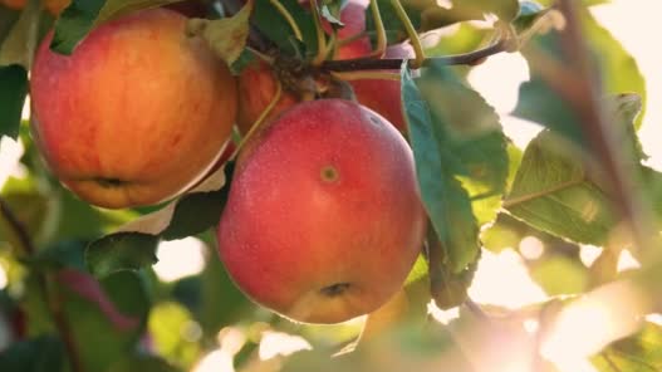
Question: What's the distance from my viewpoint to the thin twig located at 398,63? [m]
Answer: 0.659 meters

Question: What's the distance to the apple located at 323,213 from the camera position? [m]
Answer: 0.622 meters

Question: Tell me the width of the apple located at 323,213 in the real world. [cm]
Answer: 7.3 centimeters

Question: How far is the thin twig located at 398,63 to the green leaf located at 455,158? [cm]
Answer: 8.1 centimeters

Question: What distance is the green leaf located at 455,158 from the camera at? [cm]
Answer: 59.0 centimeters

